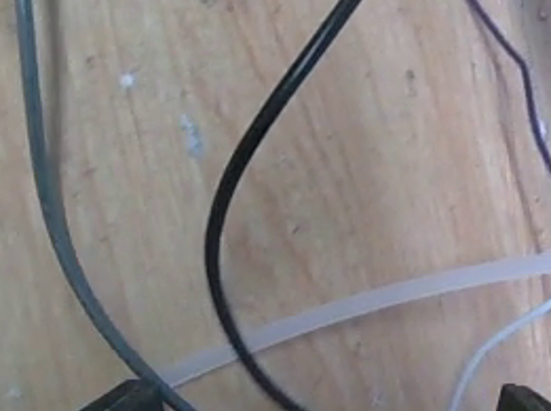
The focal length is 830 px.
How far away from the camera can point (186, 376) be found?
0.532 feet

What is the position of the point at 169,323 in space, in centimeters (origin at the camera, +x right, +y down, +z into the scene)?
(-2.0, 2.3, 16.3)

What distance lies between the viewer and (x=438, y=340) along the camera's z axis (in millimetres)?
193

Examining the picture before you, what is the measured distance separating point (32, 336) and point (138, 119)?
0.047 metres

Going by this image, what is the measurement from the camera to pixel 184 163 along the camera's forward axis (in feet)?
0.565

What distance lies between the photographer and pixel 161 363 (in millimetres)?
160

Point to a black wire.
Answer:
[218, 216]

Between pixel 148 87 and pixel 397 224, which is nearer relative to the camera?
pixel 148 87

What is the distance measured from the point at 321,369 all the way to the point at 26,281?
0.208 ft

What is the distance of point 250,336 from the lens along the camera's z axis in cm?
17.0

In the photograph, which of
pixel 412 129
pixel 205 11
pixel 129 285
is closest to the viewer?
pixel 129 285

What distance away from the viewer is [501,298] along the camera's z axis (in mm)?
205

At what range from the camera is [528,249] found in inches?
8.38

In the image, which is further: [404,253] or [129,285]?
[404,253]

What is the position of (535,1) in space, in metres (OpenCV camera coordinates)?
(0.072, -0.057, 0.233)

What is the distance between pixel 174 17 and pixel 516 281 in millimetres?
105

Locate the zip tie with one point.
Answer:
(389, 298)

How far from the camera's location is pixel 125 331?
0.158 metres

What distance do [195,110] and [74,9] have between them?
0.029 metres
